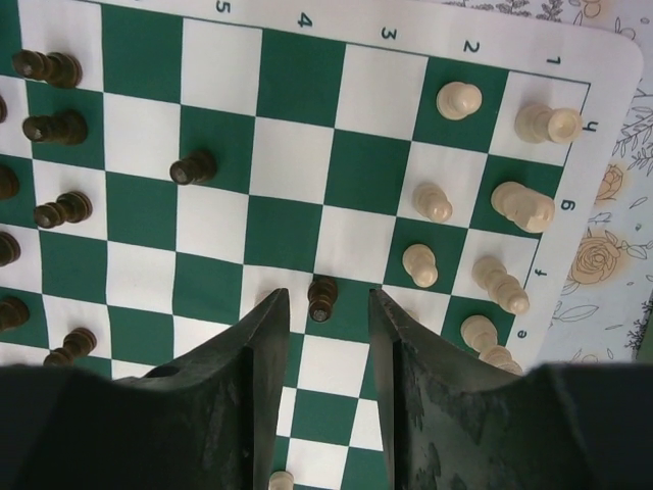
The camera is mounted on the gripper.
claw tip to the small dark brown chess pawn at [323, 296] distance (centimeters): 4.7
